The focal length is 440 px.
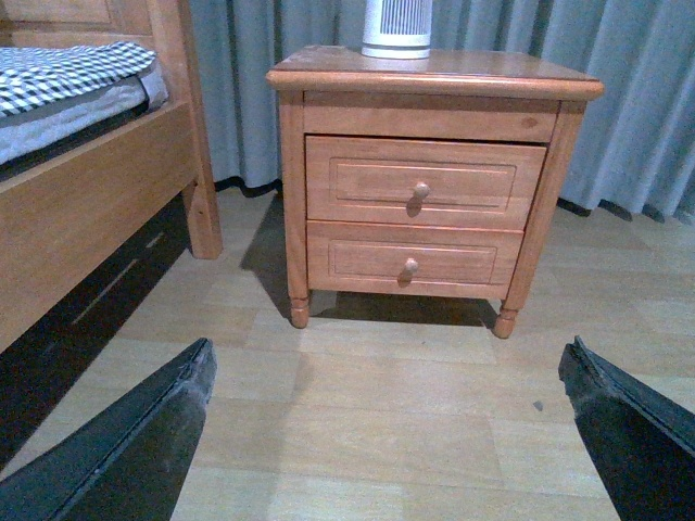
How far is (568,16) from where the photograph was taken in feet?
3.358

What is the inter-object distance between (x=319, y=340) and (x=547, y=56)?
88.0 cm

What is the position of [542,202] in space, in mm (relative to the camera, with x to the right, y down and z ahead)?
(307, -101, 678)

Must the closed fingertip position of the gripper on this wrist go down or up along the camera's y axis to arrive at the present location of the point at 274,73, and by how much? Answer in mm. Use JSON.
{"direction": "up", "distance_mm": 288}

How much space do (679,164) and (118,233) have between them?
1.423m

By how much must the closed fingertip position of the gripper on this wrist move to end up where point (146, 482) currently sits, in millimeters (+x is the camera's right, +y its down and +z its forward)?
(-44, 16, -27)

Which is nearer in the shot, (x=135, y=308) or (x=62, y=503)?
(x=62, y=503)

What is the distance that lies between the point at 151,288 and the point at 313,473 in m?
0.572

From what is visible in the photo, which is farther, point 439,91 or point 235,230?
point 235,230

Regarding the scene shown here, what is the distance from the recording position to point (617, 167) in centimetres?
128.0

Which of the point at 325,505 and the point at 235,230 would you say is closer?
the point at 325,505

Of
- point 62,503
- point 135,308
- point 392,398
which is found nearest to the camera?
point 62,503

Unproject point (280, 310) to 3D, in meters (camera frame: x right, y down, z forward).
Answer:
(-0.138, 0.092, 0.903)

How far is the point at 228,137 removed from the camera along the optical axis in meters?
1.239

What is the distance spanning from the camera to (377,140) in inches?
25.39

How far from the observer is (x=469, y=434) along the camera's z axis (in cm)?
65.0

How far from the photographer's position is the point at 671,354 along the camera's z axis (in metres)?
0.804

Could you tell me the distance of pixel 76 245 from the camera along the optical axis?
56.0 centimetres

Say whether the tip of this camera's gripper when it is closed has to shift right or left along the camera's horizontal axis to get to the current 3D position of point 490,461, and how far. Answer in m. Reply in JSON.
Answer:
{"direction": "right", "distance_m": 0.194}

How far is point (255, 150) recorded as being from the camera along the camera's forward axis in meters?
1.232

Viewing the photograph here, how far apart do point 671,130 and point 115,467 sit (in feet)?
4.917

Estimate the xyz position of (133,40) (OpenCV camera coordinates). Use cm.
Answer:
(-38.7, -40.8, 77.5)

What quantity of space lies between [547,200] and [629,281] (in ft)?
1.677

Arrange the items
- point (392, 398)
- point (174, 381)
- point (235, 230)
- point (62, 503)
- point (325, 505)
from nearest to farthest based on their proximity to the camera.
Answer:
point (62, 503) < point (174, 381) < point (325, 505) < point (392, 398) < point (235, 230)

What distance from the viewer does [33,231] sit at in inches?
19.19

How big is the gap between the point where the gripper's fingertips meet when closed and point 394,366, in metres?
0.693

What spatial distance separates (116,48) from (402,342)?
72.3 cm
